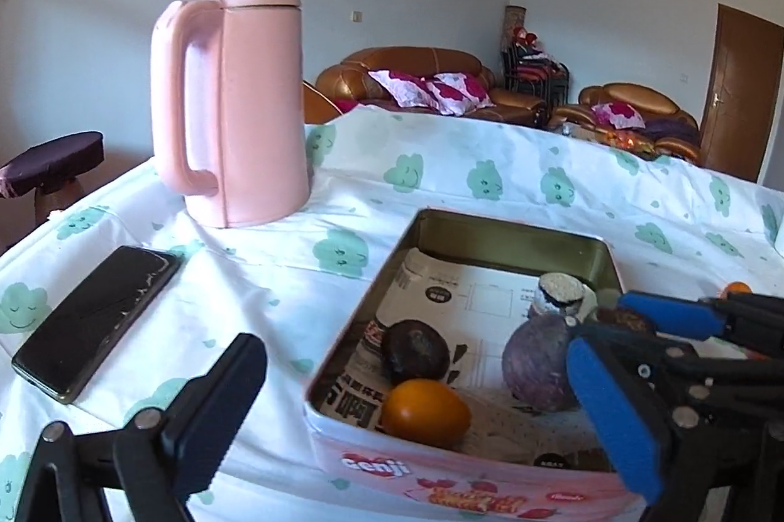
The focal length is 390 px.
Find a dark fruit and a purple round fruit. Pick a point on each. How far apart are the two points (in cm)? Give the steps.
Dark fruit: pixel (414, 350), depth ≈ 18.9 cm
Purple round fruit: pixel (537, 369), depth ≈ 16.3 cm
Offset in the image plane ≈ 5.7 cm
Depth offset = 18.9 - 16.3 = 2.6 cm
Straight-line distance = √(offset in the image plane² + depth offset²) = √(5.7² + 2.6²) = 6.3 cm
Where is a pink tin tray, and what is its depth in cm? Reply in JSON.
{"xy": [477, 482], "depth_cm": 11.9}
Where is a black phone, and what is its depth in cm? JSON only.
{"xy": [97, 319], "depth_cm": 19.2}
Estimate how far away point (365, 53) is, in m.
2.73
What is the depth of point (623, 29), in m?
3.52
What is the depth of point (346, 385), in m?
0.18
